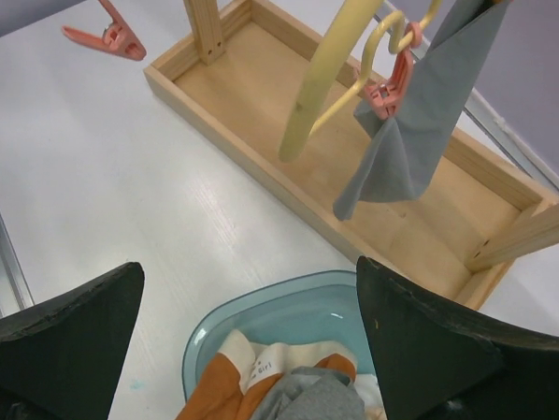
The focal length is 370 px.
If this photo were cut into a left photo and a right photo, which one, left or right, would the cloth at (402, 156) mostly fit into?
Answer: right
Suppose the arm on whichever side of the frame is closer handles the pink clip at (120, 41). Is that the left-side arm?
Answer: yes
